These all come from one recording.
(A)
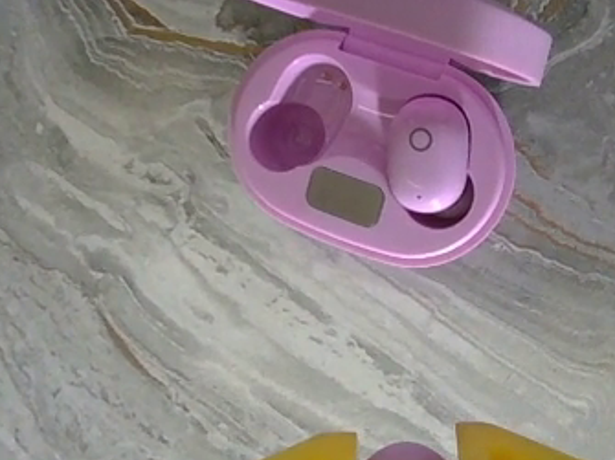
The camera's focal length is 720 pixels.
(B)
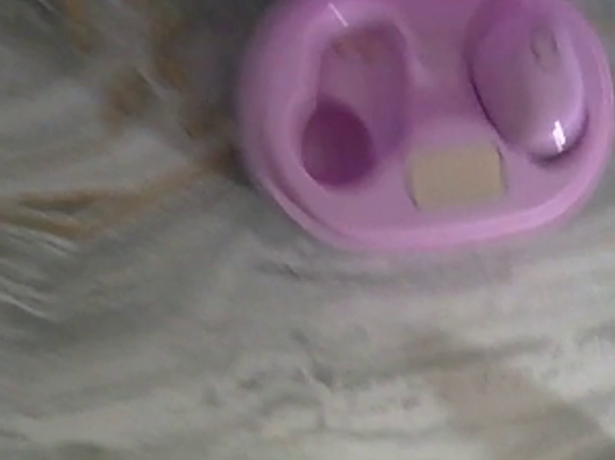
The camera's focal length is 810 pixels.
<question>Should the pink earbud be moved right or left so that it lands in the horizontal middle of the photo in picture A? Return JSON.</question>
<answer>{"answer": "left"}</answer>
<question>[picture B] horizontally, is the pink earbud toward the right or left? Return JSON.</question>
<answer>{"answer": "right"}</answer>
